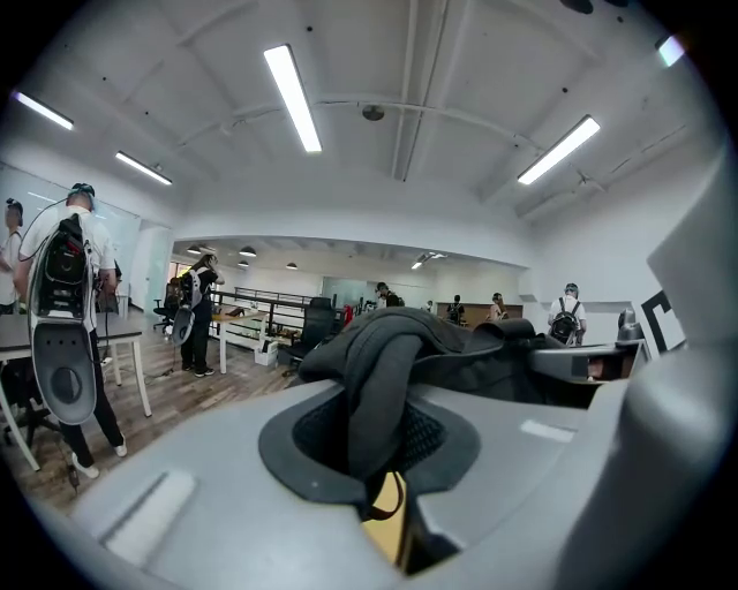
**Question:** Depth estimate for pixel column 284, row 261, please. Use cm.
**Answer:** ~524.9 cm

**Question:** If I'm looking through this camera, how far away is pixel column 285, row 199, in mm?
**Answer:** ~2914 mm

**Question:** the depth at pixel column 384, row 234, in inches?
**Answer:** ~111.3 in

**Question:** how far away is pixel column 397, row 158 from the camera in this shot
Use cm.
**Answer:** ~239.8 cm

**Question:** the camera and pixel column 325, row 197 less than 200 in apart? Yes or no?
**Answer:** Yes

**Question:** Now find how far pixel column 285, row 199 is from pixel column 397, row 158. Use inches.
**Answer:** ~84.3 in

